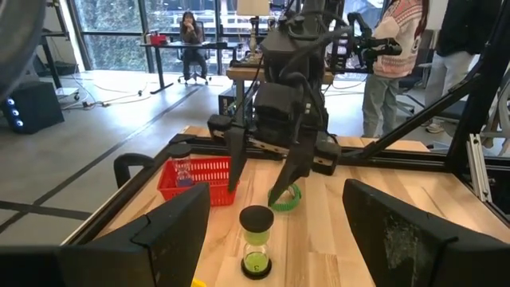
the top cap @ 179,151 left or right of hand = left
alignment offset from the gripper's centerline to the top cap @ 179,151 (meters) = 0.16 left, 0.13 down
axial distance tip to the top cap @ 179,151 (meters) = 0.38
